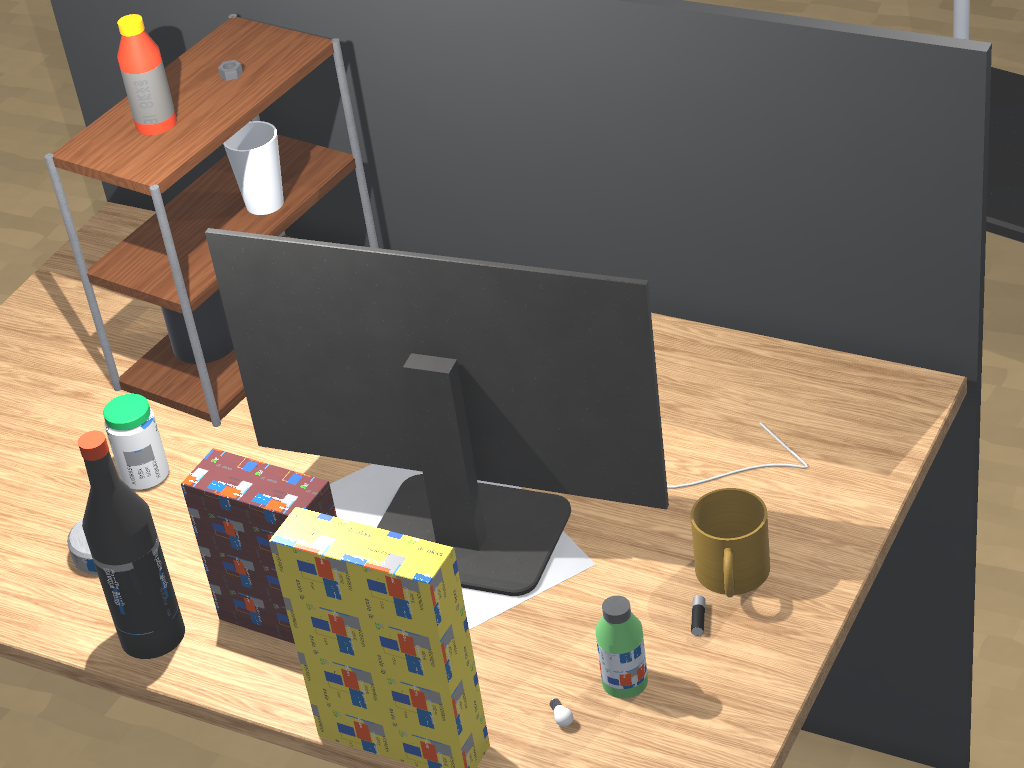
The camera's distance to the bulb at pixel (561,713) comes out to 2.3 m.
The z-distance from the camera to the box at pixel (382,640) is 2.2 m.
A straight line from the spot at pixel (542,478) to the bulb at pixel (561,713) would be 0.3 m long.
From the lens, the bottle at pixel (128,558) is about 2.4 m away.
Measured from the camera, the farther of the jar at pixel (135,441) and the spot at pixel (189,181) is the spot at pixel (189,181).
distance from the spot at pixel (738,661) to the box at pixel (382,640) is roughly 0.4 m
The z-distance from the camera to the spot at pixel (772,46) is 2.5 m.
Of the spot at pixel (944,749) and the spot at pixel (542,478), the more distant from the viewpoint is the spot at pixel (944,749).
